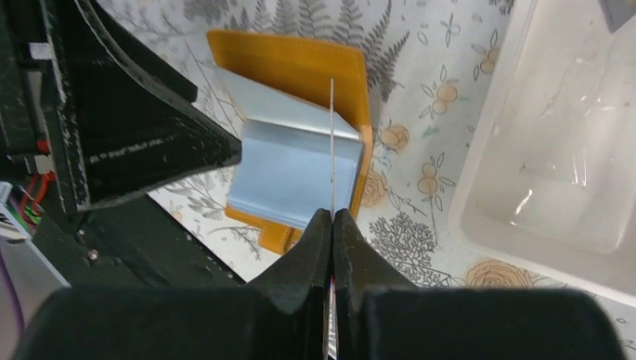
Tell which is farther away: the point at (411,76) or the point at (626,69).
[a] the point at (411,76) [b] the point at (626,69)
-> [a] the point at (411,76)
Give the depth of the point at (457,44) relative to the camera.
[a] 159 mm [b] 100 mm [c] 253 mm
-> [c] 253 mm
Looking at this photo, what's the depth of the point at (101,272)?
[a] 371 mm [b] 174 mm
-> [a] 371 mm
